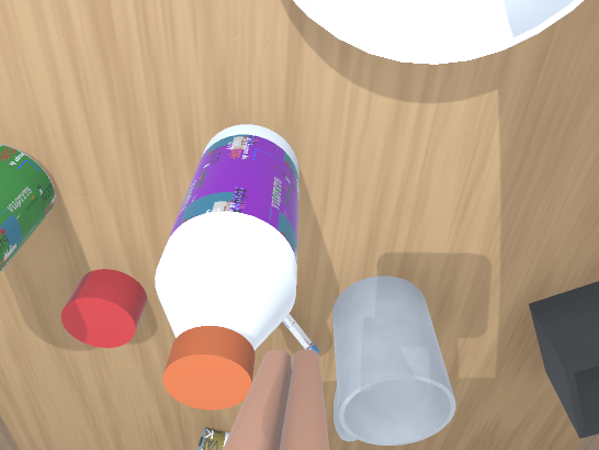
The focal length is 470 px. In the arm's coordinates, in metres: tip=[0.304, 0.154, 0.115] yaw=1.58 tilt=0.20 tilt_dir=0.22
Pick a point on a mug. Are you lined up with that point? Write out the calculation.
Mug: pixel (387, 349)
Going straight down, the gripper lands at: (301, 80)
Error right in the image: about 0.044 m
Error up in the image: about -0.141 m
Image right, in the arm's axes = (cos(yaw), sin(yaw)) = (cos(1.58), sin(1.58)) = (-0.009, 1.000)
Image up, in the arm's axes = (-sin(yaw), cos(yaw)) = (-1.000, -0.009)
Move = error right * image right + error up * image up = 0.044 * (-0.009, 1.000) + (-0.141) * (-1.000, -0.009) = (0.141, 0.045) m
Goal = tip + move = (0.304, 0.154) + (0.141, 0.045) = (0.445, 0.199) m
Distance to move = sqrt(0.141^2 + 0.045^2) = 0.148 m
Lined up (within 0.02 m)? 0.148 >= 0.02, so no
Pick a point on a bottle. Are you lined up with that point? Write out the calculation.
Bottle: pixel (229, 265)
Going straight down, the gripper lands at: (301, 80)
Error right in the image: about -0.028 m
Error up in the image: about -0.030 m
Image right, in the arm's axes = (cos(yaw), sin(yaw)) = (cos(1.58), sin(1.58)) = (-0.009, 1.000)
Image up, in the arm's axes = (-sin(yaw), cos(yaw)) = (-1.000, -0.009)
Move = error right * image right + error up * image up = -0.028 * (-0.009, 1.000) + (-0.030) * (-1.000, -0.009) = (0.030, -0.028) m
Goal = tip + move = (0.304, 0.154) + (0.030, -0.028) = (0.334, 0.126) m
Distance to move = sqrt(0.030^2 + (-0.028)^2) = 0.041 m
Lined up (within 0.02 m)? 0.041 >= 0.02, so no
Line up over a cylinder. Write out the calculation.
Cylinder: pixel (104, 308)
Going straight down, the gripper lands at: (301, 80)
Error right in the image: about -0.139 m
Error up in the image: about -0.132 m
Image right, in the arm's axes = (cos(yaw), sin(yaw)) = (cos(1.58), sin(1.58)) = (-0.009, 1.000)
Image up, in the arm's axes = (-sin(yaw), cos(yaw)) = (-1.000, -0.009)
Move = error right * image right + error up * image up = -0.139 * (-0.009, 1.000) + (-0.132) * (-1.000, -0.009) = (0.133, -0.138) m
Goal = tip + move = (0.304, 0.154) + (0.133, -0.138) = (0.437, 0.016) m
Distance to move = sqrt(0.133^2 + (-0.138)^2) = 0.192 m
Lined up already (within 0.02 m)? 0.192 >= 0.02, so no
